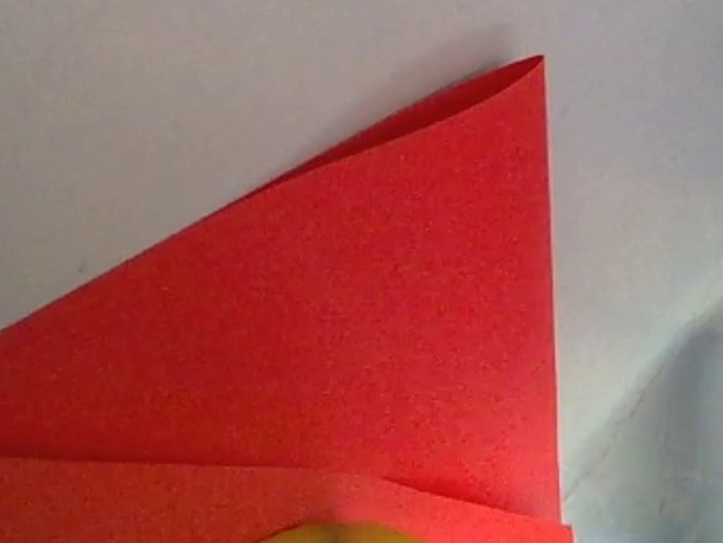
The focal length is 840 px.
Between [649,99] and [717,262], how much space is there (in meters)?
0.049

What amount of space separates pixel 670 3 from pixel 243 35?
0.247ft

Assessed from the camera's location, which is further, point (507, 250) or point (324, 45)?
point (507, 250)

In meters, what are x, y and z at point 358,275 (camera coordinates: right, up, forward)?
(0.000, 0.000, 0.085)

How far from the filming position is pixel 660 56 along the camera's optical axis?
0.396 feet

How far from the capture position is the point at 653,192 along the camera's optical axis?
5.15 inches

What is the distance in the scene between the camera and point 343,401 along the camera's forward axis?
89 mm

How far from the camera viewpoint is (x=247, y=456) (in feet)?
0.268

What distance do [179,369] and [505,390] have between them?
50mm

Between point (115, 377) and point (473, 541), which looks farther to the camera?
point (473, 541)

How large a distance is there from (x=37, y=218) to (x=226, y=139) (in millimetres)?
18

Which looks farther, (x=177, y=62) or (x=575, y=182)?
(x=575, y=182)

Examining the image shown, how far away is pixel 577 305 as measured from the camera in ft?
0.402

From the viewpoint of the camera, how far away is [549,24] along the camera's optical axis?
0.325 ft

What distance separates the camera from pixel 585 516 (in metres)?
0.145

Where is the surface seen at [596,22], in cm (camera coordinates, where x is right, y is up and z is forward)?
(3.0, 3.1, 10.6)

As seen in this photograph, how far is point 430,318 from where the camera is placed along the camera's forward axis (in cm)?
9.4

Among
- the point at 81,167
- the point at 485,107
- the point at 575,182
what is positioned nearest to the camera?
the point at 81,167

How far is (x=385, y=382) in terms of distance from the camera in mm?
92

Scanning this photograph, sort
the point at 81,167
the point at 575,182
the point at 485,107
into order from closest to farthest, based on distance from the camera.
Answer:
the point at 81,167, the point at 485,107, the point at 575,182

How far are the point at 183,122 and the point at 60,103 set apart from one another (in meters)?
0.011

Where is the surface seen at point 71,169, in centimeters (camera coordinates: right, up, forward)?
(-2.2, 0.8, 6.1)
